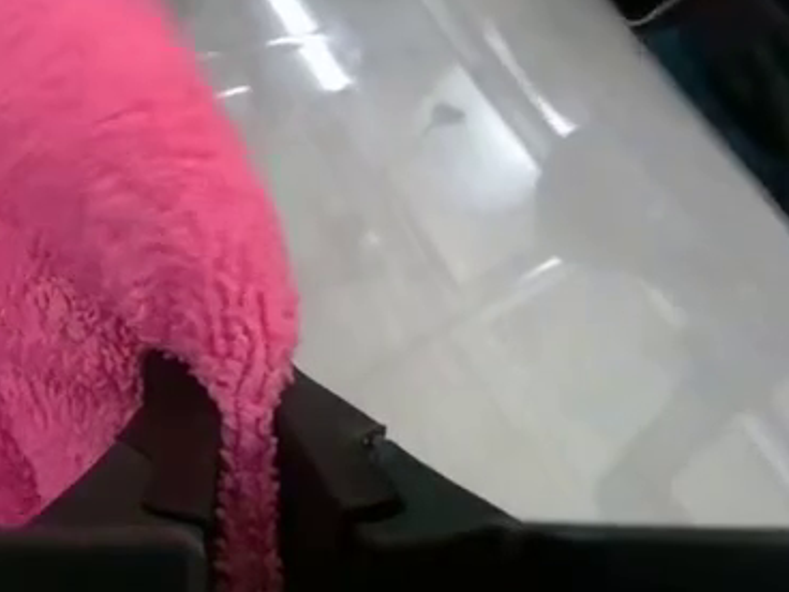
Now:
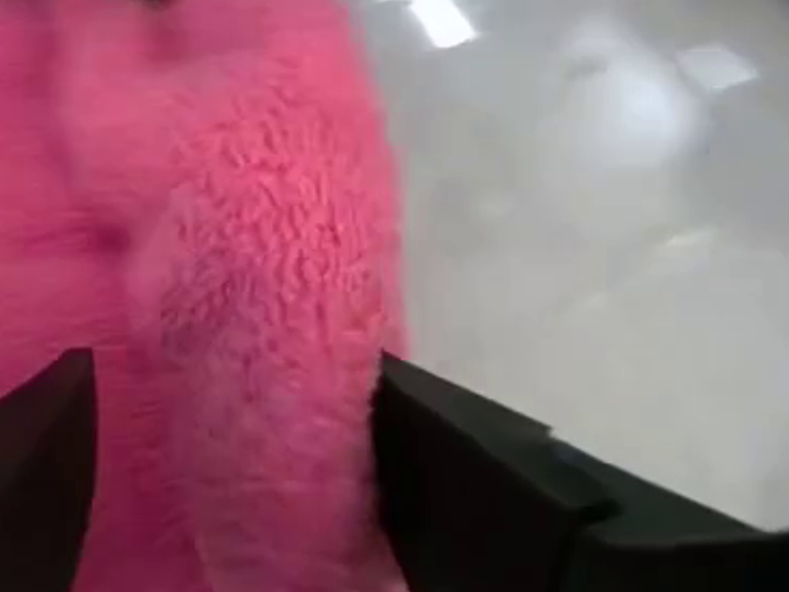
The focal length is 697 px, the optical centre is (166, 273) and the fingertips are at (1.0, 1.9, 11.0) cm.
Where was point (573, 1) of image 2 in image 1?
[438, 53]
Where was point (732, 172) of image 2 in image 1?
[581, 214]
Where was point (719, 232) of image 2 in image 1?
[574, 268]
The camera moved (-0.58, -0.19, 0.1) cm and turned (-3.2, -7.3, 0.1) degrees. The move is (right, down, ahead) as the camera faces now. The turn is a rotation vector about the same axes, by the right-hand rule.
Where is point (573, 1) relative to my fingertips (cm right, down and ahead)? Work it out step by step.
Match in image 1: (438, 53)
Lens distortion: small, but there's too little parallax to triangulate reliably
Depth by eye ~ 21.1 cm
Right of the camera ~ 12.5 cm
Down from the camera ~ -8.3 cm
From the fingertips = (right, down, depth) - fingertips = (12.5, -8.3, 21.1) - (1.0, 1.9, 11.0) = (11.5, -10.2, 10.1) cm
Between the fingers? no
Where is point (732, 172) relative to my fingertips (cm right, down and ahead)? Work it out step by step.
Match in image 1: (581, 214)
Lens distortion: small, but there's too little parallax to triangulate reliably
Depth by eye ~ 20.2 cm
Right of the camera ~ 16.6 cm
Down from the camera ~ -3.0 cm
From the fingertips = (right, down, depth) - fingertips = (16.6, -3.0, 20.2) - (1.0, 1.9, 11.0) = (15.6, -4.9, 9.2) cm
Between the fingers? no
